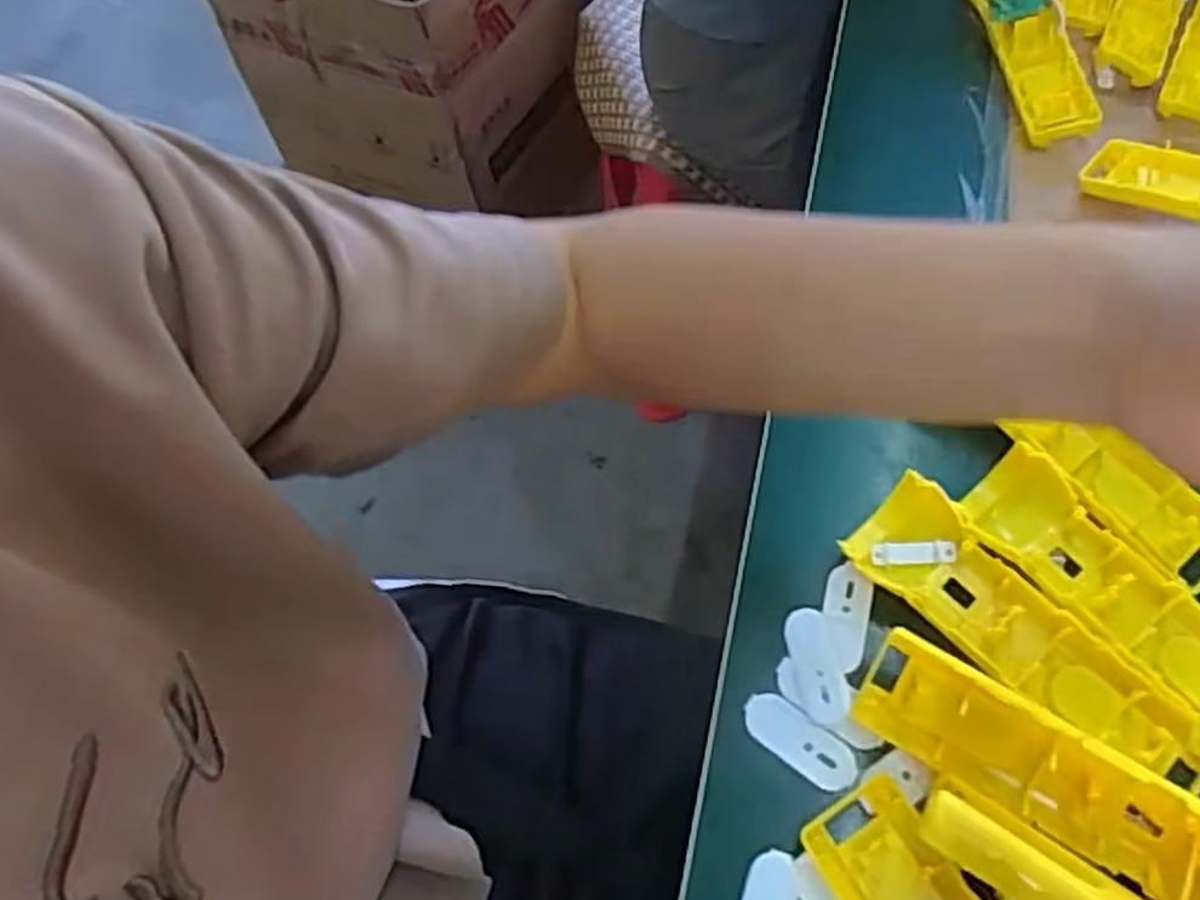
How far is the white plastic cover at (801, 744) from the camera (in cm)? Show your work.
Opposite edges: (746, 703), (855, 783)
Actual size: about 5.6 cm
Apparent size = sqrt((855 - 746)^2 + (783 - 703)^2) = 135 px
Focal length: about 920 px
Distance from the camera = focal length * actual size / apparent size = 920 * 5.6 / 135 = 38.2 cm
